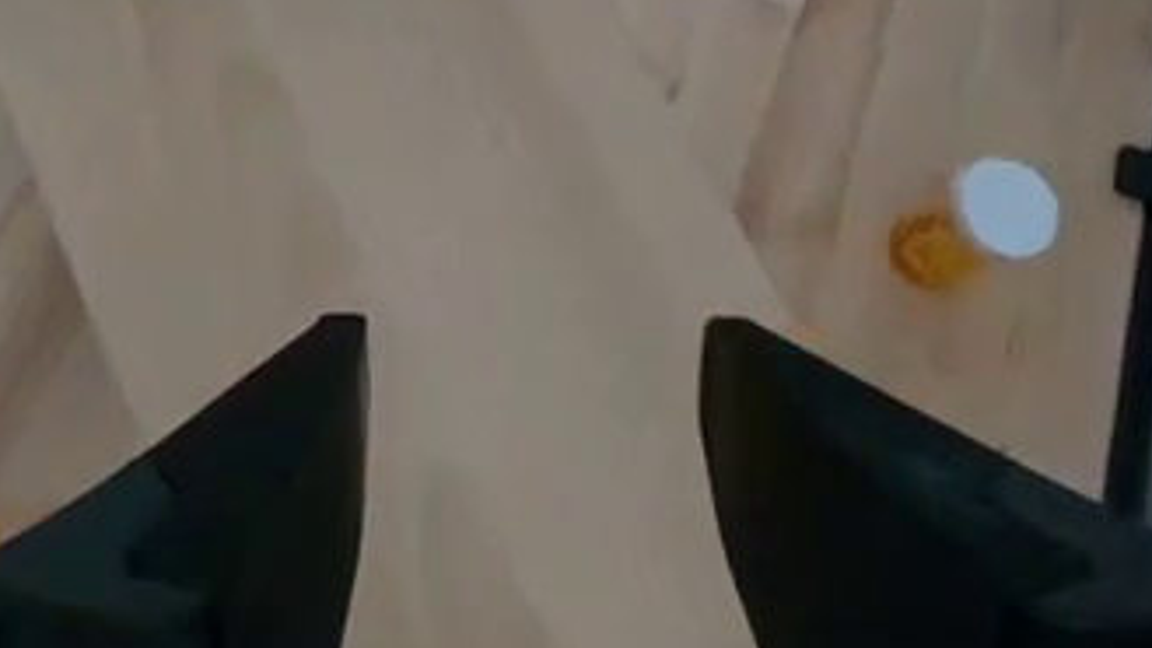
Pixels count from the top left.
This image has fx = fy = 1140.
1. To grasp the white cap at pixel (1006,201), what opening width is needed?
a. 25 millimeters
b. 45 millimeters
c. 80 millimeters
b
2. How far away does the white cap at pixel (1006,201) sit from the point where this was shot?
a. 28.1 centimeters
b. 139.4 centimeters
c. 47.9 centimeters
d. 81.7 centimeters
c
